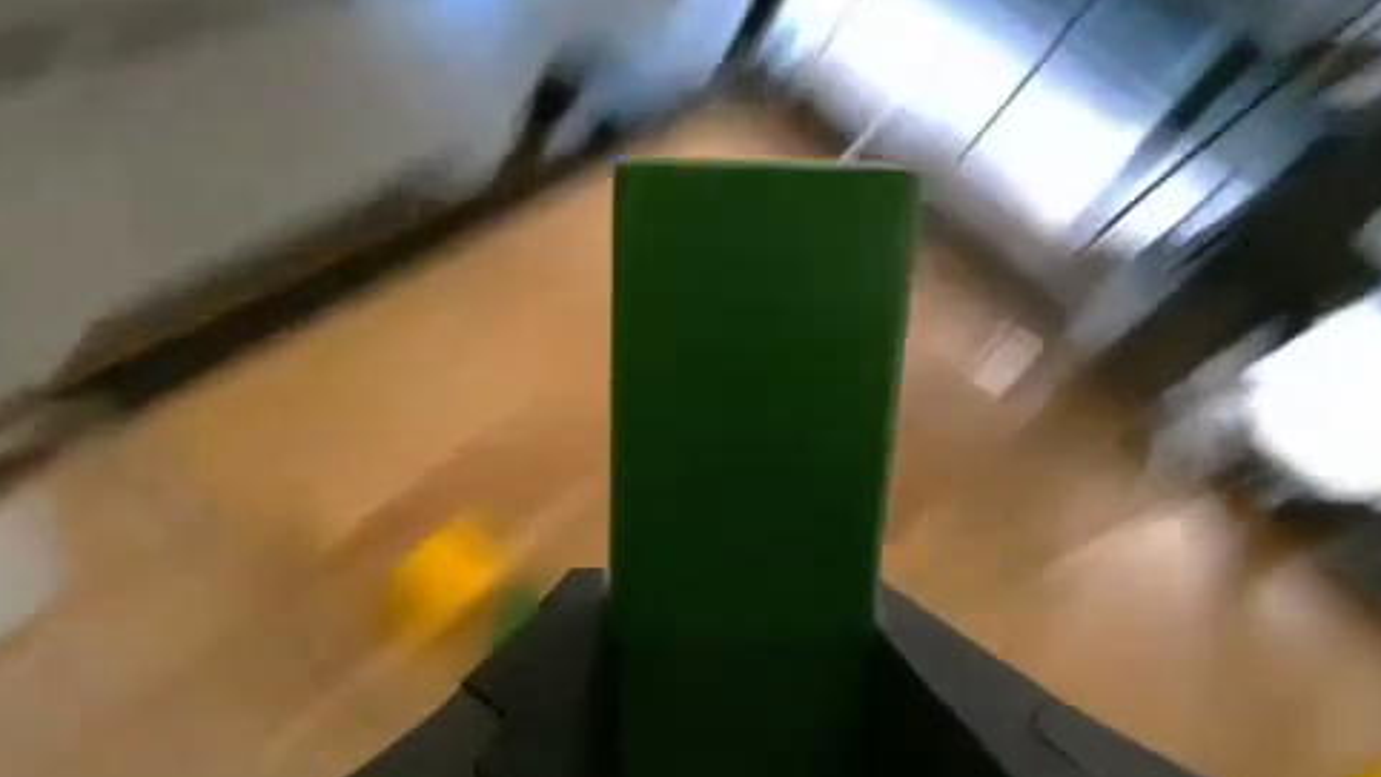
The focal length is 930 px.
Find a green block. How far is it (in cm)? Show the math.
Pixel: (760, 273)
Edges: (611, 537), (877, 542)
Apparent size = √((877 - 611)² + (542 - 537)²) = 266 px
Real size ≈ 2.4 cm
Depth = focal length · real size / apparent size = 930 · 2.4 / 266 = 8.4 cm
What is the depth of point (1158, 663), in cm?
52.9
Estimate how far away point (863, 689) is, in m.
0.084
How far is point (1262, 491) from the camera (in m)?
0.646
